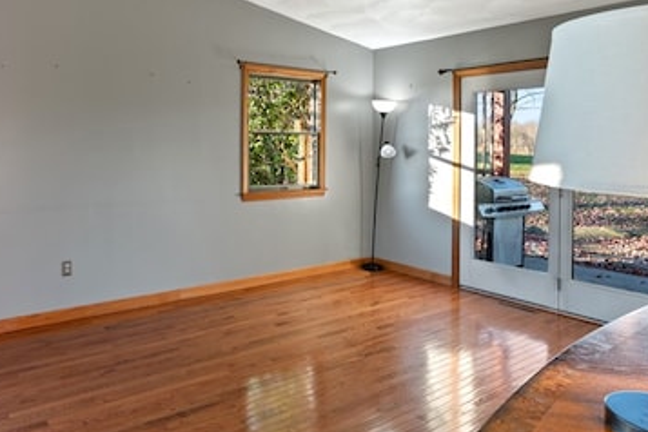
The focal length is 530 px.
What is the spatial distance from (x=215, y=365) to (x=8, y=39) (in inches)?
105

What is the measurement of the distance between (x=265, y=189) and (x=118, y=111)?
1683 mm

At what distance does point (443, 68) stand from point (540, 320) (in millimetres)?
2390

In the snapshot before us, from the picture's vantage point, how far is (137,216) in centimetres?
420

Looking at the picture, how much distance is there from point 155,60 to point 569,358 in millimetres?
3717

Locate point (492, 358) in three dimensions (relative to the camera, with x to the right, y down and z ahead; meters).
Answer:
(1.04, 0.88, 3.77)

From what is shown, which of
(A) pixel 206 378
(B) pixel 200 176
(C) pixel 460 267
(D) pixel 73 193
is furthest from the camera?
(C) pixel 460 267

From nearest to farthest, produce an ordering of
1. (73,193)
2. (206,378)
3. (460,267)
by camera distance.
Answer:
(206,378) → (73,193) → (460,267)

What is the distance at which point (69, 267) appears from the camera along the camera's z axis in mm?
3866

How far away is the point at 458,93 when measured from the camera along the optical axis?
5223 mm

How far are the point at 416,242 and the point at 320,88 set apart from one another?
73.6 inches

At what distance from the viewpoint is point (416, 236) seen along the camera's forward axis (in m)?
5.75

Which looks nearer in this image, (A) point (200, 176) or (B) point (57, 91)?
(B) point (57, 91)

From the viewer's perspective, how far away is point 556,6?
14.4 feet

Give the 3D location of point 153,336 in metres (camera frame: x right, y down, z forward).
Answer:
(-1.21, 0.84, 3.71)

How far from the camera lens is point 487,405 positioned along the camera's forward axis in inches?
122

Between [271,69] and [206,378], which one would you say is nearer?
[206,378]

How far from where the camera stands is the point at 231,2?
4.58 m

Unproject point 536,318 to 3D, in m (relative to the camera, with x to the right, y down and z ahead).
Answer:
(1.63, 0.78, 4.70)

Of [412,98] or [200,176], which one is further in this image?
[412,98]

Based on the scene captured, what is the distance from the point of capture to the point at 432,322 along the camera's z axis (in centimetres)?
440

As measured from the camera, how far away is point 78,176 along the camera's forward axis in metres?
3.83

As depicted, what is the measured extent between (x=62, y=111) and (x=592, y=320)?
440 cm
